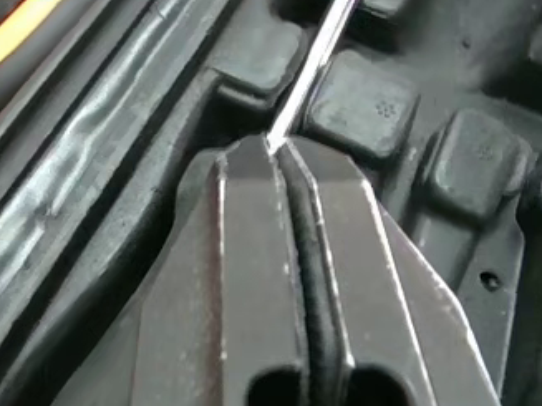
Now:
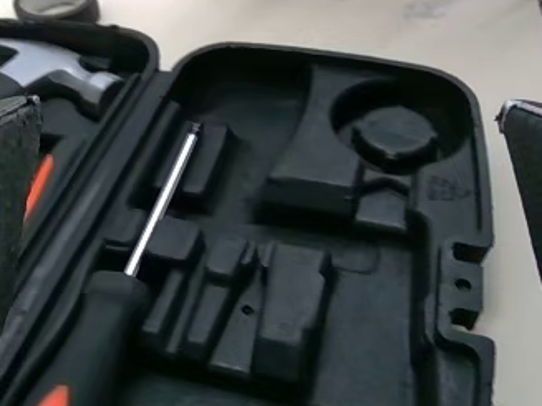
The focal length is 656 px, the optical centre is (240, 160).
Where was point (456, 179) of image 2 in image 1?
out of view
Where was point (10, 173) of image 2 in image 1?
on the gripper
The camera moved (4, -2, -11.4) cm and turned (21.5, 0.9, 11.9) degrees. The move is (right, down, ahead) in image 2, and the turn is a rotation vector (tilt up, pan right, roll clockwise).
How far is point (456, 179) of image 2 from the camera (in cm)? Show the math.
In image 1: out of view, so can't triangulate
Estimated depth ≈ 26.7 cm
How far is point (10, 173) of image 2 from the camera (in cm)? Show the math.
In image 1: it moves with the camera, so can't triangulate
Estimated depth ≈ 8.5 cm
